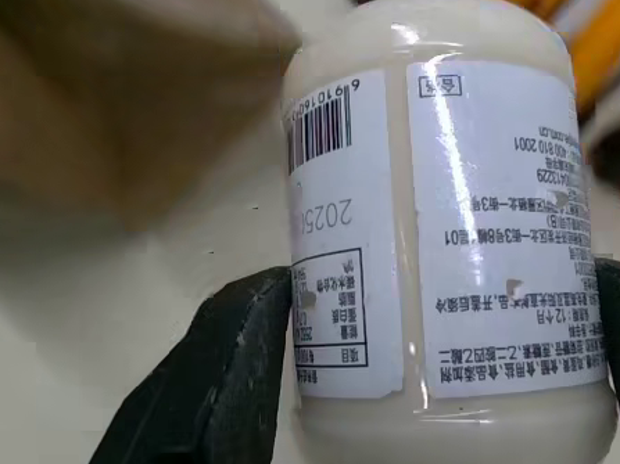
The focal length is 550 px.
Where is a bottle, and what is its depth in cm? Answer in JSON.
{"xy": [457, 417], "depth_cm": 7.5}
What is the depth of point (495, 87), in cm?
8.9
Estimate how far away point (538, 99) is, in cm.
9.3
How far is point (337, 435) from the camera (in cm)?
8.1
